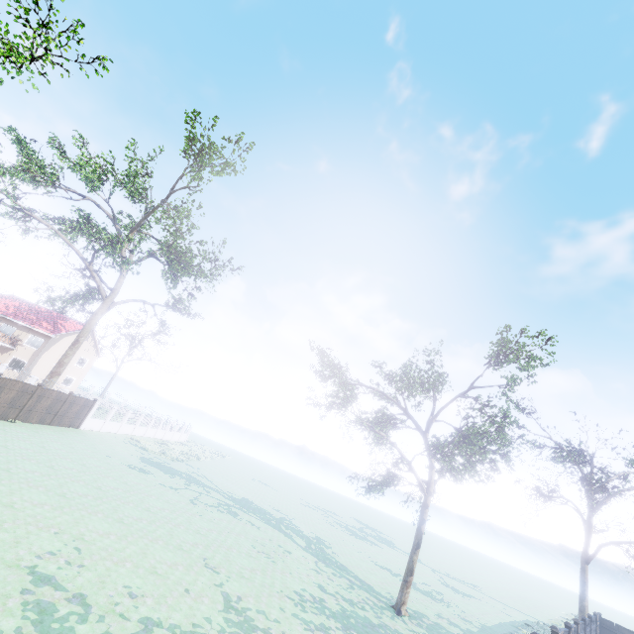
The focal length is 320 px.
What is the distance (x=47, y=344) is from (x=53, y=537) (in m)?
39.2

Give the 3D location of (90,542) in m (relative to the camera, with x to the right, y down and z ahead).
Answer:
(-7.02, 6.99, 9.83)

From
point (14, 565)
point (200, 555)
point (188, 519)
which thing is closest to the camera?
point (14, 565)

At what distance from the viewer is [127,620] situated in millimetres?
7207

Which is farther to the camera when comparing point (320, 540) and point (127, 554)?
point (320, 540)

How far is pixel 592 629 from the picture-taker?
784 inches

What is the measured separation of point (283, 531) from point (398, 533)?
36760 millimetres

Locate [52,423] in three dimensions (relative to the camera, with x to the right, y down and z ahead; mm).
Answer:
(-19422, 7805, 23234)

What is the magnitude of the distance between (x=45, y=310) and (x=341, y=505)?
54.8m

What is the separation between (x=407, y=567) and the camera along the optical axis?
15906mm

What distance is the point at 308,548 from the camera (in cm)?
1961

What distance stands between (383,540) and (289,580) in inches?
1105

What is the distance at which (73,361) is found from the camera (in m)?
44.1

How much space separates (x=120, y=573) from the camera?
29.1 feet

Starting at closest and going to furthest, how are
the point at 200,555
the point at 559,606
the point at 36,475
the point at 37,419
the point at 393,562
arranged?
1. the point at 200,555
2. the point at 36,475
3. the point at 37,419
4. the point at 393,562
5. the point at 559,606

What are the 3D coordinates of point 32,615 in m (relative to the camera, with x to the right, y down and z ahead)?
(-5.65, 5.93, 6.29)

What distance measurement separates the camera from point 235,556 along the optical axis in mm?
13375

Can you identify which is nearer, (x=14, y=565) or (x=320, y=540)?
(x=14, y=565)

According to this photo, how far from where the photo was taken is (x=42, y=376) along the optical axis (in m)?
40.0

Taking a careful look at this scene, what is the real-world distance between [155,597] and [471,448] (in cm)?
1667

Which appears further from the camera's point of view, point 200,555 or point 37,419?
point 37,419

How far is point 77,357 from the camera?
4456 centimetres

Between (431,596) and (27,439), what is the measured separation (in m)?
26.3
